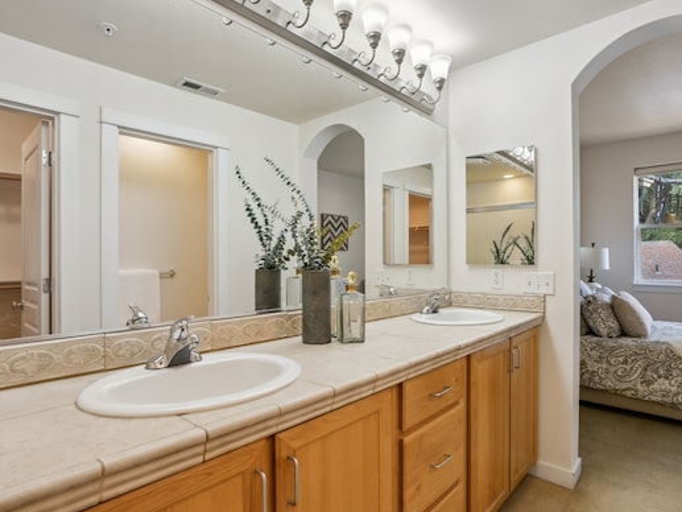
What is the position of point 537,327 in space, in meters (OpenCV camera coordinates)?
(1.05, 0.38, 2.06)

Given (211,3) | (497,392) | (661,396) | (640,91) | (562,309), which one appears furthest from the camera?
(640,91)

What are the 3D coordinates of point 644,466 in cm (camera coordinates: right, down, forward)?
(172, 119, 215)

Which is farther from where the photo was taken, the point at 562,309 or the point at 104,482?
the point at 562,309

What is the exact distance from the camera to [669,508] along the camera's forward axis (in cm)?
178

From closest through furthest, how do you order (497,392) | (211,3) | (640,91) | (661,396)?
(211,3) < (497,392) < (661,396) < (640,91)

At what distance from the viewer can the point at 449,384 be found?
1.35 metres

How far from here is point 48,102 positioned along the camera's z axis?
106cm

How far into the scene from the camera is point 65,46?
42.7 inches

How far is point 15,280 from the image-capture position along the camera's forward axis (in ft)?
3.30

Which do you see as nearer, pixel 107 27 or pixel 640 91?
pixel 107 27

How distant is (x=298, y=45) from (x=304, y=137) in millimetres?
346

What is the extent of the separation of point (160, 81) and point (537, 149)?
1830 mm

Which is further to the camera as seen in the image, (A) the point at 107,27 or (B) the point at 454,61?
(B) the point at 454,61

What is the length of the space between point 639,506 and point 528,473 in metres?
0.49

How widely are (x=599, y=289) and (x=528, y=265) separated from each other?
192 centimetres

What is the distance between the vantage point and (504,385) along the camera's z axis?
5.62 ft

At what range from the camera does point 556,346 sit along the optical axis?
2.03 m

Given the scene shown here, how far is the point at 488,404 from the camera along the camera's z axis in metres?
1.58

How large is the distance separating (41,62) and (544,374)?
2.40m

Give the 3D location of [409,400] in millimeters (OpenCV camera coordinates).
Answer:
(207, 433, 1171)

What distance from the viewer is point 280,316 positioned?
1.52 metres

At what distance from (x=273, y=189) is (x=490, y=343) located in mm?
1073
